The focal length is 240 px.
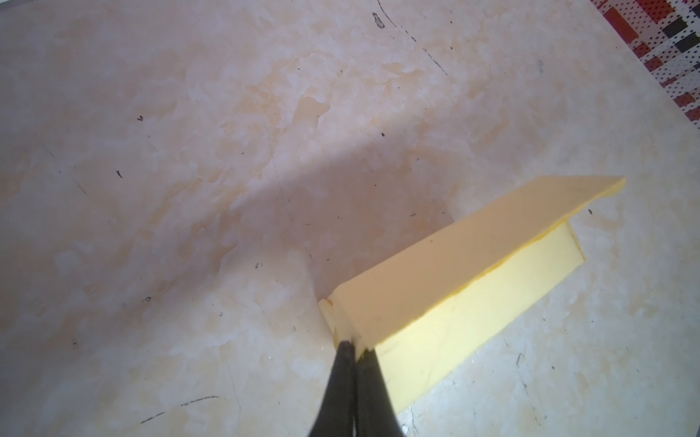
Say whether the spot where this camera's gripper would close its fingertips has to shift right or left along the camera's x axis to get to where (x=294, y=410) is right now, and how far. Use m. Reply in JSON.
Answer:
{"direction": "left", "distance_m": 0.045}

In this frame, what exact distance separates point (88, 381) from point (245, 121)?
20.9 centimetres

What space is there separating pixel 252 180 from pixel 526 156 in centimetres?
30.8

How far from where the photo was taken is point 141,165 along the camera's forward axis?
199 mm

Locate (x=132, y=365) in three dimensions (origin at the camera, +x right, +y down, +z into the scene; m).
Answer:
(-0.154, 0.097, 0.171)

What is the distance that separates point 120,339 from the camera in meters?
0.172

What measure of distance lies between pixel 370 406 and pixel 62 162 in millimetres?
272

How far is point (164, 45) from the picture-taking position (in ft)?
0.740

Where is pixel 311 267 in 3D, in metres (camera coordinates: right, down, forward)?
(-0.038, 0.041, 0.212)

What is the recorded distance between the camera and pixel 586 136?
12.92 inches

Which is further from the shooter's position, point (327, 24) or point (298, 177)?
point (327, 24)

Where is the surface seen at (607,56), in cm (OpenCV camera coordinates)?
(38.9, -23.0, 38.0)

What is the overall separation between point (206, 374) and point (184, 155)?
0.162 m

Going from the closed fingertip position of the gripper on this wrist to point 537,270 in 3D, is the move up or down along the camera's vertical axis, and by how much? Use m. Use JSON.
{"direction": "up", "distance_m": 0.023}

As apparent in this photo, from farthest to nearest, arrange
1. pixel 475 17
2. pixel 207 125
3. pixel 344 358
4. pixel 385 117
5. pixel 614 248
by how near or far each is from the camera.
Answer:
pixel 475 17 > pixel 614 248 > pixel 385 117 > pixel 207 125 > pixel 344 358

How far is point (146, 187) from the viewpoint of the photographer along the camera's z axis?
19.7cm

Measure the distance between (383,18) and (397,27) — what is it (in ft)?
0.065

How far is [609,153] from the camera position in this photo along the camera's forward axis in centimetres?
33.1

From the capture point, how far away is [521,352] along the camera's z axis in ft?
0.782

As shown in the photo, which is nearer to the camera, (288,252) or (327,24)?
(288,252)

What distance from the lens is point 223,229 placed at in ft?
0.665

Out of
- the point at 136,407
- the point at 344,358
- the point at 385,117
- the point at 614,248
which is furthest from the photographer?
the point at 614,248

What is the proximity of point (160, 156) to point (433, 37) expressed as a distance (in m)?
0.321

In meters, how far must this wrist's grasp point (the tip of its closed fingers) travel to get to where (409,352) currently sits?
0.029

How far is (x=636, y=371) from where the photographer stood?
0.865 feet

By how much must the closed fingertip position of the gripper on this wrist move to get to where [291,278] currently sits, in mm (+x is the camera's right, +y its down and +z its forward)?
(-52, -2, 112)

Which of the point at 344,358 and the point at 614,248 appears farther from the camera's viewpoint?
the point at 614,248
